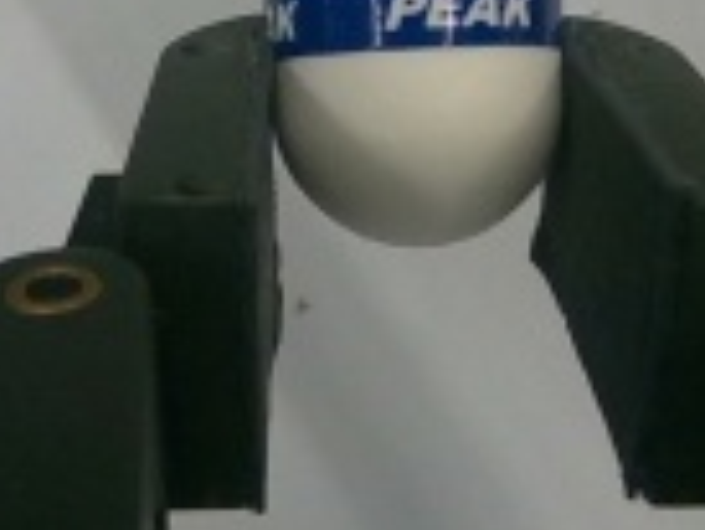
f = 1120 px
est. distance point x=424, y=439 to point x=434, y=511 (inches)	0.4
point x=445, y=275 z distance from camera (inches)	7.2
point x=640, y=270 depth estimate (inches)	3.3
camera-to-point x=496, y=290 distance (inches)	7.2
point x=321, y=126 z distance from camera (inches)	3.9
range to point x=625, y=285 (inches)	3.4
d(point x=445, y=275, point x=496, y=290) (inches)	0.3
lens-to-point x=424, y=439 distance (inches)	6.9
